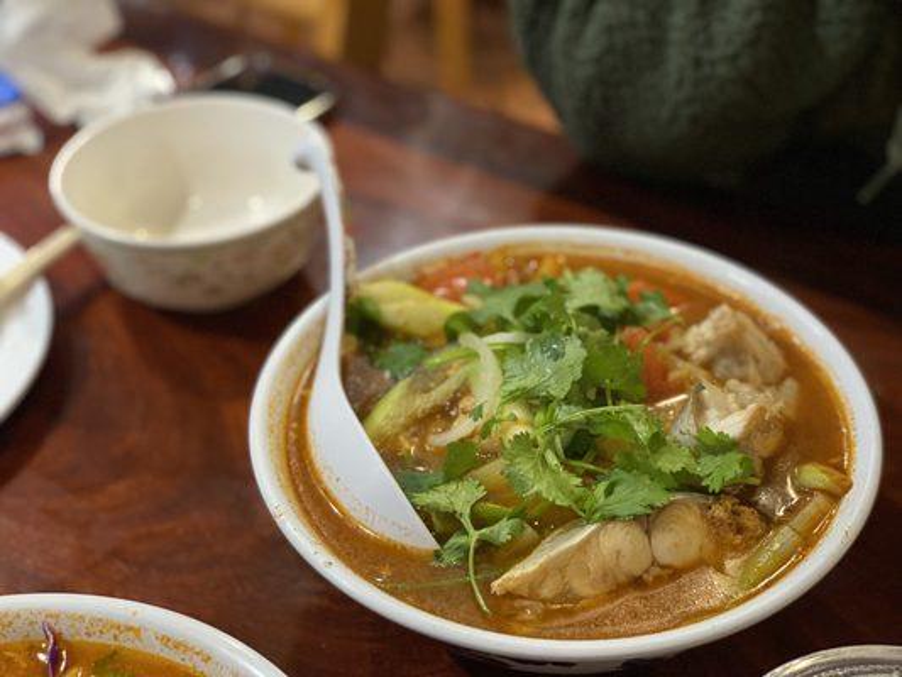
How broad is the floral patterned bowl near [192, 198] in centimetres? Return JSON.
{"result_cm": 13.8}

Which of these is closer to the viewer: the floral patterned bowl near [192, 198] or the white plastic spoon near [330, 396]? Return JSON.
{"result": "white plastic spoon"}

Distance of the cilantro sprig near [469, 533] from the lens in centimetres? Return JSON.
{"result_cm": 52.2}

